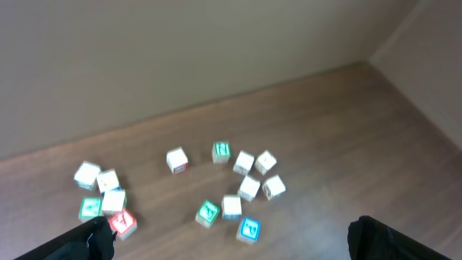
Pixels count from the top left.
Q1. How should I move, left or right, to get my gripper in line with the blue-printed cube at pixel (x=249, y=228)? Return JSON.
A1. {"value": "right"}

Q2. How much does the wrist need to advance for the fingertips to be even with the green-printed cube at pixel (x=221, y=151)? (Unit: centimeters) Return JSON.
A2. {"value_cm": 36.1}

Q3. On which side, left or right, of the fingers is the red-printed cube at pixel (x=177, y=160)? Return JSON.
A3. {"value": "left"}

